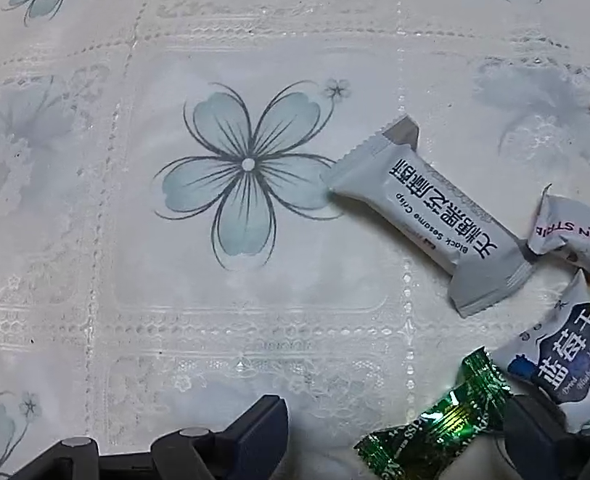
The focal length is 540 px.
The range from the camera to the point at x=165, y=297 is 0.208m.
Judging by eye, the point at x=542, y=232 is 0.185m from the camera.
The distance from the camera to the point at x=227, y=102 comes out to 0.230m.
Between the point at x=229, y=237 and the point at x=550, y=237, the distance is 0.122m.
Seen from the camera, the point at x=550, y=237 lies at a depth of 0.182m.
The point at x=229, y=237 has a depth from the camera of 0.212m.
